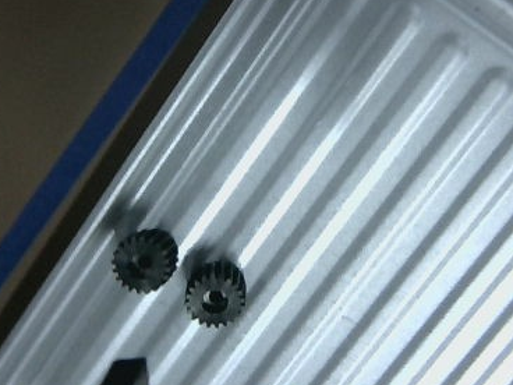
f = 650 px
**Question:** Which border of the image, right or left, is farther from the ribbed silver tray at pixel [450, 186]?
**Answer:** Left

**Question:** To move the ribbed silver tray at pixel [450, 186] closer to the middle of the picture, which way would it have to go, left or right?
**Answer:** Left

